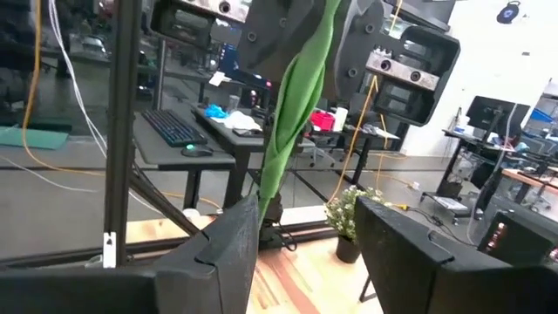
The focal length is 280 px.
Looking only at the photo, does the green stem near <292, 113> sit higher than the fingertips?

Yes.

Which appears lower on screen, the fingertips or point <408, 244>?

Point <408, 244> is lower in the shot.

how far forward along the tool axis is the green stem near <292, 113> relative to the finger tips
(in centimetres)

Around 1.3 cm to go.

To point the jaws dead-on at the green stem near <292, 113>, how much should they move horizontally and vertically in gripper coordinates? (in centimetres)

Move 0.7 cm left and 3.3 cm up.

